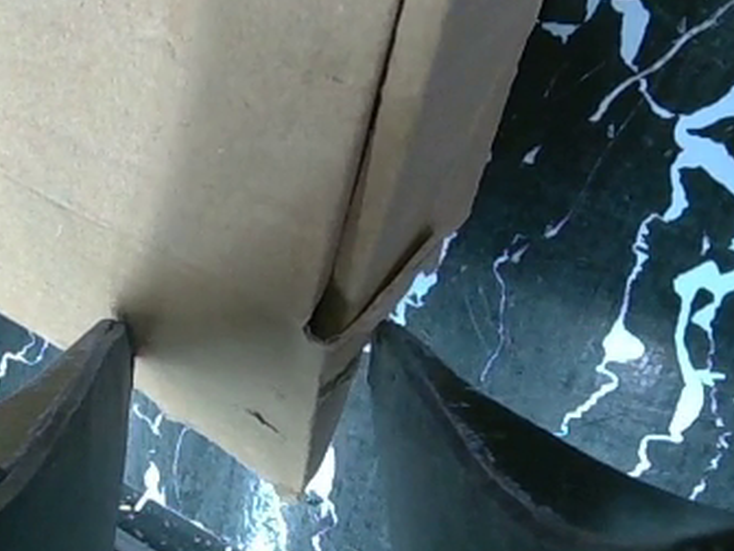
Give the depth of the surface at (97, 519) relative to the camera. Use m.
It's roughly 0.11 metres from the lens.

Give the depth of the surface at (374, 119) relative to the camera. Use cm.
Close to 10 centimetres.

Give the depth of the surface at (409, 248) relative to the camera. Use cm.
Looks like 13 centimetres.

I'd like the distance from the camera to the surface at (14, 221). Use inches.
Roughly 6 inches from the viewpoint.

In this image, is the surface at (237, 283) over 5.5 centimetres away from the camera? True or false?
True.

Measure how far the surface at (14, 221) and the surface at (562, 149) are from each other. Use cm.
Looks like 10 centimetres.

